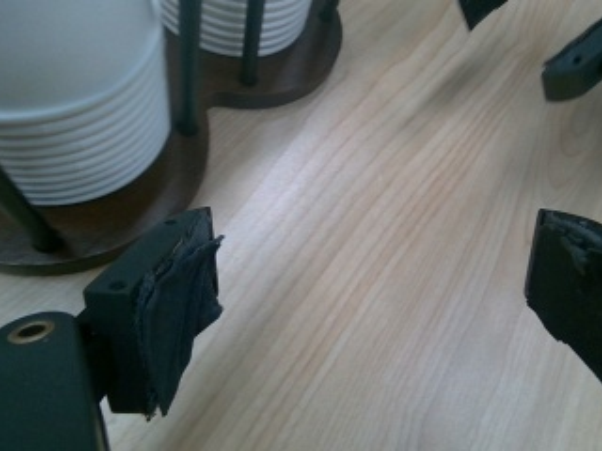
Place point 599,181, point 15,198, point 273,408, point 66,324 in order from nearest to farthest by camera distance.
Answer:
point 66,324 → point 15,198 → point 273,408 → point 599,181

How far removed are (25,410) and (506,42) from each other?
308mm

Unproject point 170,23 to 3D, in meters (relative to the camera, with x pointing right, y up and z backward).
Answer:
(-0.056, 0.087, -0.179)

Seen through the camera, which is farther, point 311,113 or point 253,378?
point 311,113

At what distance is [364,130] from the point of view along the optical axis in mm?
202

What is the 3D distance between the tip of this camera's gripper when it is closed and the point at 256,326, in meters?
0.061

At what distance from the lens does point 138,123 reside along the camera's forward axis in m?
0.133

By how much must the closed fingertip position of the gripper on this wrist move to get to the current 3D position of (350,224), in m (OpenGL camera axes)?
(0.004, 0.008, -0.066)

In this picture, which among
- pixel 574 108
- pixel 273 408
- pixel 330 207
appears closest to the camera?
pixel 273 408

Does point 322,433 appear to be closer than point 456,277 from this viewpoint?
Yes

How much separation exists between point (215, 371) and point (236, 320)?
0.019 m

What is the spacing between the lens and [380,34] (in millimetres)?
235

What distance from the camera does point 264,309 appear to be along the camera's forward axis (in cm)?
15.6

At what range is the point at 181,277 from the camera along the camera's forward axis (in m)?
0.083

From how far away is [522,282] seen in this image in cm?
18.7

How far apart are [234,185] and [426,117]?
0.368ft

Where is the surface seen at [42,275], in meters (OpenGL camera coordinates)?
(-0.086, -0.017, -0.143)

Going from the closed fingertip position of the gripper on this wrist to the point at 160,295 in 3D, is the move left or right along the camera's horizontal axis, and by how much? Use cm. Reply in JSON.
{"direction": "left", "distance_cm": 4.3}

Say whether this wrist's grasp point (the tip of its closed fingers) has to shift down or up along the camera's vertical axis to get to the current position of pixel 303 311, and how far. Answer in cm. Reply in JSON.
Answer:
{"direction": "down", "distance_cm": 2.6}

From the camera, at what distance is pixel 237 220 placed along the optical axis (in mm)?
168

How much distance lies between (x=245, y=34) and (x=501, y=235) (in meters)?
0.149

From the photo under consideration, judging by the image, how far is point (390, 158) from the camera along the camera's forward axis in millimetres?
199

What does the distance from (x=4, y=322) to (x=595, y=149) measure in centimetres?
30.6

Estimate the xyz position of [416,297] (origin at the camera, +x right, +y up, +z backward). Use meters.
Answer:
(0.050, -0.031, -0.172)

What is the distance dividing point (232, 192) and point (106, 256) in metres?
0.053

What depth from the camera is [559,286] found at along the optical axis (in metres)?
0.083

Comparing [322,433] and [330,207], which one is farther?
[330,207]
